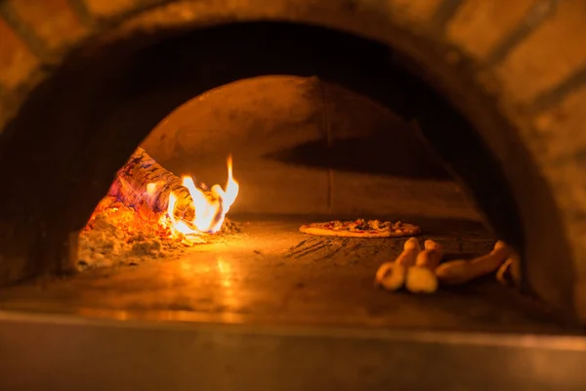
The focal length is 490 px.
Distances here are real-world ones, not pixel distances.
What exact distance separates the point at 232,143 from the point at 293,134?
37 centimetres

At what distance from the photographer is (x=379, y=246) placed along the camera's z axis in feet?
6.46

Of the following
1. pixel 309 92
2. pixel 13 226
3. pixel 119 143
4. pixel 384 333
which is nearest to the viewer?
pixel 384 333

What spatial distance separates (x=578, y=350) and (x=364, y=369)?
1.29 ft

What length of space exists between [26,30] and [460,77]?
948mm

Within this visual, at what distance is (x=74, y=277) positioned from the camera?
1432 millimetres

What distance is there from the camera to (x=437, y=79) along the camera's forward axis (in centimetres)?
116

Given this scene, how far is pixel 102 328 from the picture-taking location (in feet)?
3.34

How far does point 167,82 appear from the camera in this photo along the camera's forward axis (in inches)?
58.2

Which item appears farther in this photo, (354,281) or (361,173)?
(361,173)

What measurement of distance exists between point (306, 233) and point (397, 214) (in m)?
0.85

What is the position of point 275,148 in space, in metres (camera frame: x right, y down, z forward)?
(-0.10, -0.28, 2.88)

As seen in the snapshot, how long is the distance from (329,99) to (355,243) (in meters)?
0.89

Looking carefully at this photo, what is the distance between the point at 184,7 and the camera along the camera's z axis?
3.48ft

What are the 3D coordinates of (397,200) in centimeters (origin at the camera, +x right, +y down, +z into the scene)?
(63, 3, 295)

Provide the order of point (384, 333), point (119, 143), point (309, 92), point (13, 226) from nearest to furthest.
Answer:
point (384, 333)
point (13, 226)
point (119, 143)
point (309, 92)

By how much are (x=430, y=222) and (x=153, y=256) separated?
1.62 metres

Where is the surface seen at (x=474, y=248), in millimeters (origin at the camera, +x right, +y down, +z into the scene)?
(700, 206, 1891)

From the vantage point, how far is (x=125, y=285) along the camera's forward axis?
133cm

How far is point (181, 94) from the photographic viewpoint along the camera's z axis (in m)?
1.54

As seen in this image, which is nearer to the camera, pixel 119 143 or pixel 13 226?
pixel 13 226

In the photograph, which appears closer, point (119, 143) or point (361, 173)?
point (119, 143)

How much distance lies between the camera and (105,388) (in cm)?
102
